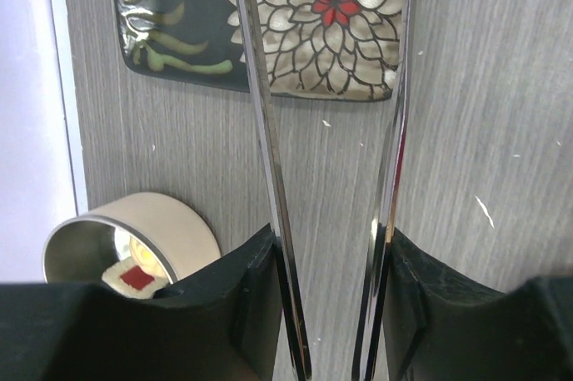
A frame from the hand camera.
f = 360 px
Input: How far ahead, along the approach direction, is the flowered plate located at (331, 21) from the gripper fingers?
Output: 13.4 cm
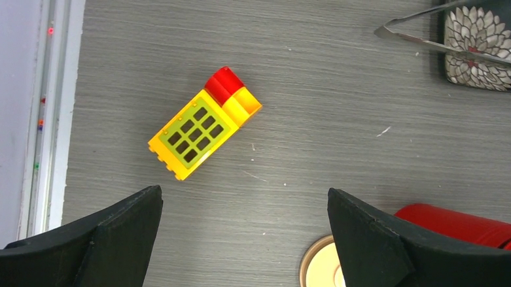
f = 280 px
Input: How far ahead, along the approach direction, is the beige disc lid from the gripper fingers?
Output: 4.4 cm
